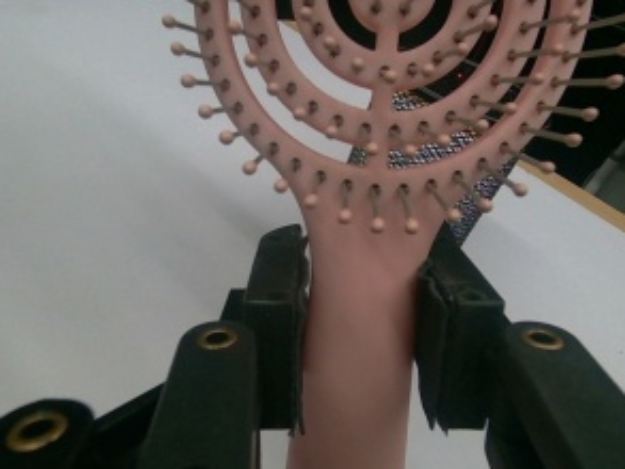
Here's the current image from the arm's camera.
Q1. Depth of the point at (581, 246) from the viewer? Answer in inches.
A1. 13.6

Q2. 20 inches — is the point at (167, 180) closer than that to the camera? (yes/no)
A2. Yes.

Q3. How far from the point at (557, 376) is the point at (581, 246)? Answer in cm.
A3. 33.1

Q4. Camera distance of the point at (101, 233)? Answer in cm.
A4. 21.7

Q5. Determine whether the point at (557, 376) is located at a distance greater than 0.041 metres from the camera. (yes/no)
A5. Yes.

